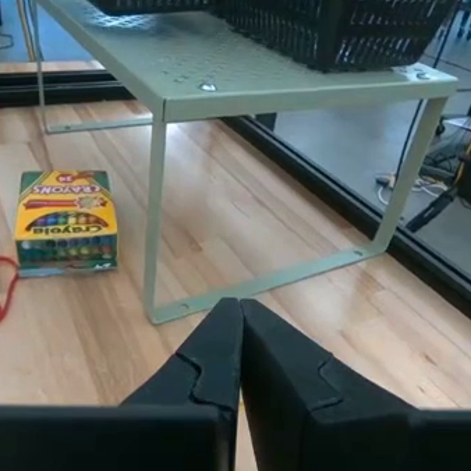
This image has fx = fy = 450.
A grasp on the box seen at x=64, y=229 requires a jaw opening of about 73mm.
